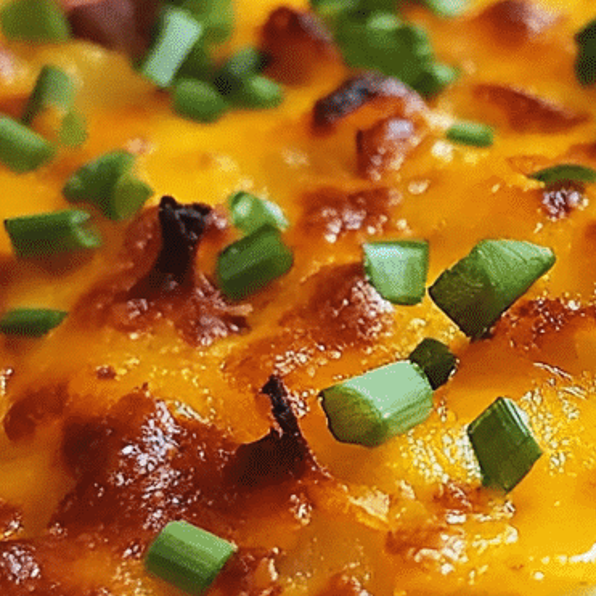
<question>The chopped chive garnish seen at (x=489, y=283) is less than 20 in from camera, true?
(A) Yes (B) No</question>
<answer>(A) Yes</answer>
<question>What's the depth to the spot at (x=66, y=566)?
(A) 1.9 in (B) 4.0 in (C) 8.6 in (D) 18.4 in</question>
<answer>(C) 8.6 in</answer>
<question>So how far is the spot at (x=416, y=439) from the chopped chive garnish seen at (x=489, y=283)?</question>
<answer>0.7 in</answer>
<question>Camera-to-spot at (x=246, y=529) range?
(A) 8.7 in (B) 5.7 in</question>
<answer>(A) 8.7 in</answer>
